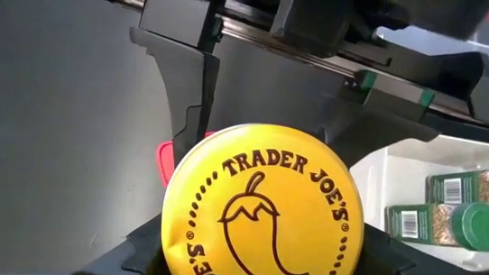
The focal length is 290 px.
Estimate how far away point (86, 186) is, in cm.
32.9
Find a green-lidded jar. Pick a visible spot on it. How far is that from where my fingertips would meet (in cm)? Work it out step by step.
Where the fingertips would meet: at (247, 216), depth ~ 11.0 cm
Green-lidded jar: at (465, 225), depth ~ 26.0 cm
Ahead = object depth - fingertip depth = 26.0 - 11.0 = 15.0 cm
Right of the fingertips ~ 21.1 cm
Down from the fingertips ~ 3.6 cm
Total distance = sqrt(ahead**2 + right**2 + down**2) = sqrt(15.0**2 + 21.1**2 + 3.6**2) = 26.1 cm
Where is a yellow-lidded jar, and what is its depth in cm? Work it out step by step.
Pixel: (262, 220)
Edges: (162, 224), (363, 224)
Span in the image = 363 - 162 = 201 px
True span ~ 4.8 cm
Depth = focal length * true span / span in the image = 290 * 4.8 / 201 = 6.9 cm
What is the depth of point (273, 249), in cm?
6.8
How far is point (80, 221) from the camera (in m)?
0.324
